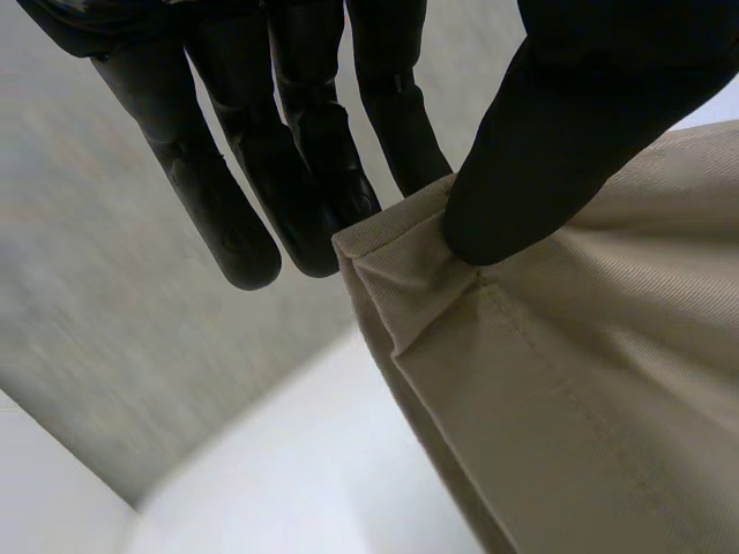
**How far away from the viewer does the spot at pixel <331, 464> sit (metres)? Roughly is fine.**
0.45 metres

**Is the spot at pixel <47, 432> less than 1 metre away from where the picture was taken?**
yep

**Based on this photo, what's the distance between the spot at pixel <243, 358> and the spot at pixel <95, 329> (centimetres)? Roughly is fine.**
21 centimetres

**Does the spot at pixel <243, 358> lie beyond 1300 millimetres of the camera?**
nope

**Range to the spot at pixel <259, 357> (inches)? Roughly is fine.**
28 inches

